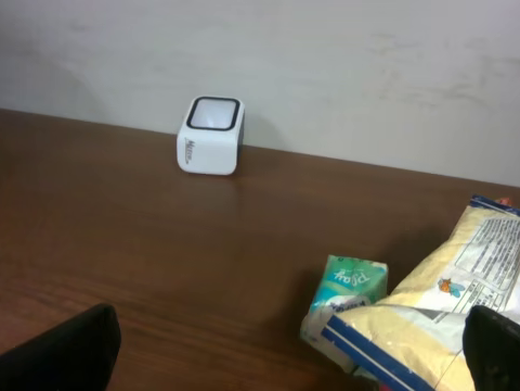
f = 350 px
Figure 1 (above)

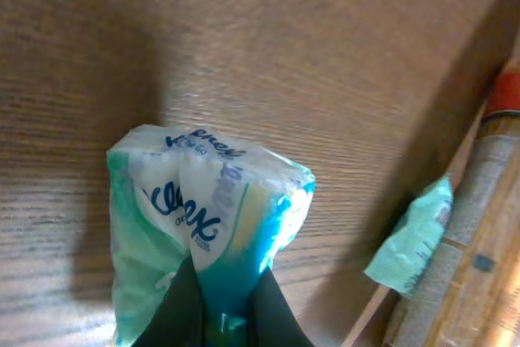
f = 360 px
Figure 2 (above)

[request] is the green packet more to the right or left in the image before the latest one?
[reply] Right
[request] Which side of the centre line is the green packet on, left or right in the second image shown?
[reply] Right
